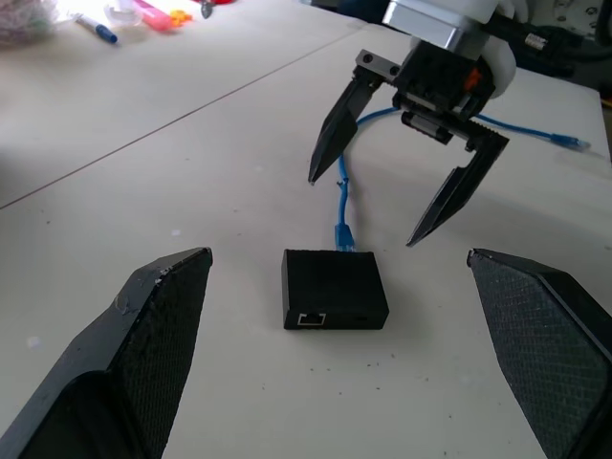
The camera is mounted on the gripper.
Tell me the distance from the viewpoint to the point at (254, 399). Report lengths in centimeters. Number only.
17.5
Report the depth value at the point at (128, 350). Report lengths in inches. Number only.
2.4
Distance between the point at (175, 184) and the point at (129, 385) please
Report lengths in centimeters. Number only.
24.9
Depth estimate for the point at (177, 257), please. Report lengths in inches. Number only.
3.4
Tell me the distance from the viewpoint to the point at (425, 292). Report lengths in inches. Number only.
9.3
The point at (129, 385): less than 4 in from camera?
yes
